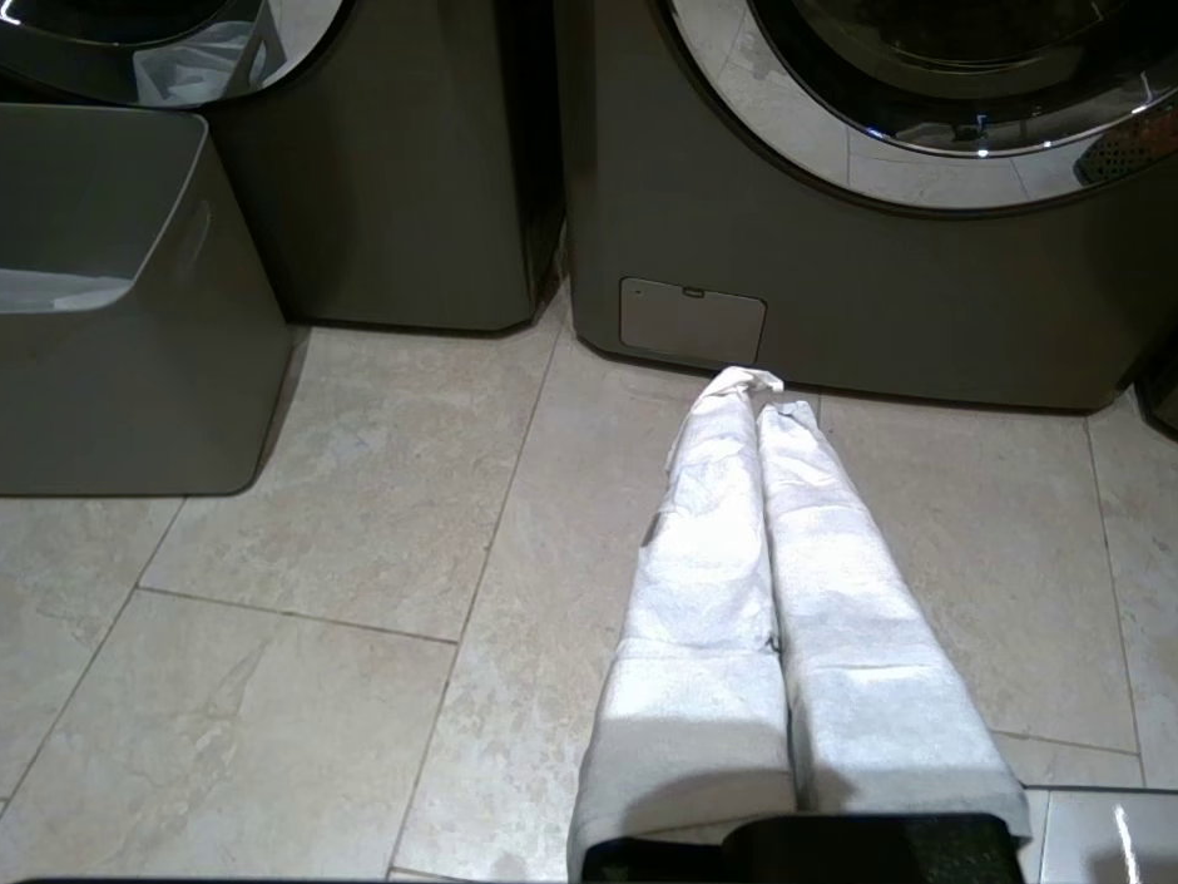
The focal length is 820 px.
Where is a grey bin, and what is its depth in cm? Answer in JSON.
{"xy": [107, 399], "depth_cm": 70.9}
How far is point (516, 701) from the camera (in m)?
0.761
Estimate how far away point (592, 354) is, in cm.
100.8
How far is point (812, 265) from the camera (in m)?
0.825
